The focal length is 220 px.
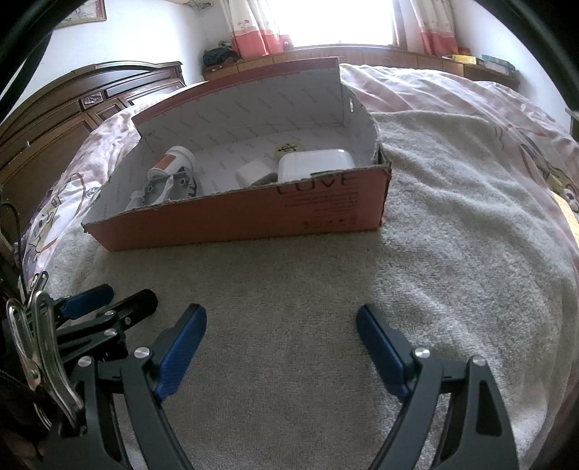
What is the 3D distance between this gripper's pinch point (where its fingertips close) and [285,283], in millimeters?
16

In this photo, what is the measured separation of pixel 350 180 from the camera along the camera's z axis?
0.11 meters

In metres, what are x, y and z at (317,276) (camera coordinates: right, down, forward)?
(0.023, 0.018, 0.134)

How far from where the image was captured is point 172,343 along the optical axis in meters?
0.08

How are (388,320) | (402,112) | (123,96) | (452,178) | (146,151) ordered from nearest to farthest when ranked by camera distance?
(388,320) < (452,178) < (402,112) < (146,151) < (123,96)

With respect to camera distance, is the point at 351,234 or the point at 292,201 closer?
the point at 292,201

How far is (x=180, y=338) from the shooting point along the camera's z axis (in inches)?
3.17

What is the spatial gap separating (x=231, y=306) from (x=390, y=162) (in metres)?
0.13

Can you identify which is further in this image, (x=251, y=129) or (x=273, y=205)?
(x=251, y=129)

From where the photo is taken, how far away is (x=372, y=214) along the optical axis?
0.13 metres

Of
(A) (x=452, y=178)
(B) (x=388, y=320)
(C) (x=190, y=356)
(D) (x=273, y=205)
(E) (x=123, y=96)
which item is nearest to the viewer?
(C) (x=190, y=356)

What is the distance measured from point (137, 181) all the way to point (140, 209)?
6.36 inches

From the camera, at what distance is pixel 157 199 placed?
178 millimetres

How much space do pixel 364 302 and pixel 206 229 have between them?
11.4 centimetres

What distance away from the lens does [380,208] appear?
128 millimetres

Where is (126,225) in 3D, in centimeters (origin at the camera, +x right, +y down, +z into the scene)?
(-12.6, -1.8, 15.1)

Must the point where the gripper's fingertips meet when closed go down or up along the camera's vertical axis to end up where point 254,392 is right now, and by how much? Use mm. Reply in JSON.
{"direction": "down", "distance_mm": 42}

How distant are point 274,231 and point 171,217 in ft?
0.24

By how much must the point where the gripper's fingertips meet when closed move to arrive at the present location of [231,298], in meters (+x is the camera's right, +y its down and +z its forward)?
(-0.032, -0.004, 0.008)

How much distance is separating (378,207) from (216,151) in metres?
0.22

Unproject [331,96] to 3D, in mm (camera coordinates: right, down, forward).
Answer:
(57, -168, 200)

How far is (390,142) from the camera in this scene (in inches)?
7.81

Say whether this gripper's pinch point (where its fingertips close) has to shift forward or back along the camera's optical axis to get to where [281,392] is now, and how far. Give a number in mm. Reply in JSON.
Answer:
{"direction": "back", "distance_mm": 31}

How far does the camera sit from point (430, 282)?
11.3cm

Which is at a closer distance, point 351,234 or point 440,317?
point 440,317

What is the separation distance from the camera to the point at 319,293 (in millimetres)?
127

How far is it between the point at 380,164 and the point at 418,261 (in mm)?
67
